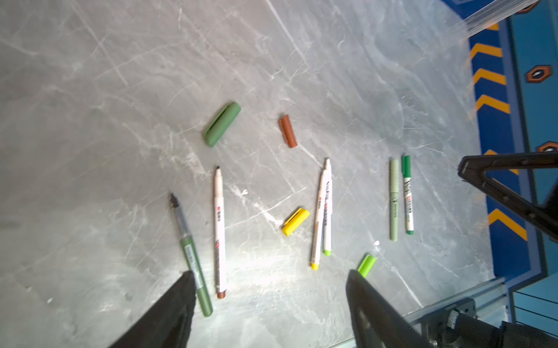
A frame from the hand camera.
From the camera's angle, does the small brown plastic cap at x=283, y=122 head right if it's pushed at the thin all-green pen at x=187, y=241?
no
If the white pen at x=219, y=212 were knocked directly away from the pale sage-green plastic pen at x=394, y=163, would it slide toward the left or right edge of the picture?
left
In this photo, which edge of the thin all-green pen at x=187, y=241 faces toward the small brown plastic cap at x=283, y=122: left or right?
right
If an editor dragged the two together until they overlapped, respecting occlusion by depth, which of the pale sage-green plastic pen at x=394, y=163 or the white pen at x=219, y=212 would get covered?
the pale sage-green plastic pen
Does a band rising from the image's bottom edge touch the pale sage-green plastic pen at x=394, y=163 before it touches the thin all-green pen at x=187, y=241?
no
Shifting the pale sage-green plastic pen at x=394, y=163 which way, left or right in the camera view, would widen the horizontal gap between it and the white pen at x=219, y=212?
right
